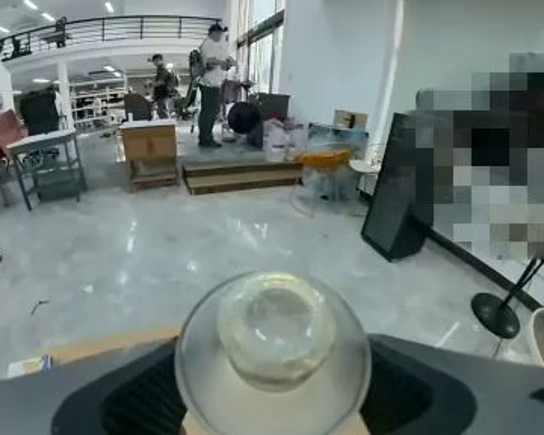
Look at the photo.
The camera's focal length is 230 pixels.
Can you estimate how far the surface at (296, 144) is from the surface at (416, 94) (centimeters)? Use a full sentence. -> The Euclidean distance from the surface at (416, 94) to the surface at (296, 144) measures 167.3 centimeters.
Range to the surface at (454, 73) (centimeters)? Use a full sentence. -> Along the camera's viewing axis, the surface at (454, 73) is 162.6 centimeters out.
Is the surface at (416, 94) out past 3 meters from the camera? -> No
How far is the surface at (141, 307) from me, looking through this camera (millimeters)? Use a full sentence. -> Along the camera's viewing axis, the surface at (141, 307) is 1078 millimeters out.
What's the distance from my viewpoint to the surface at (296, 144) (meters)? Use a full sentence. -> From the lens, the surface at (296, 144) is about 3.194 meters away.
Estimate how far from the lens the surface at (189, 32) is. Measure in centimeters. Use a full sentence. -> From the viewpoint of this photo, the surface at (189, 32) is 582.1 centimeters away.
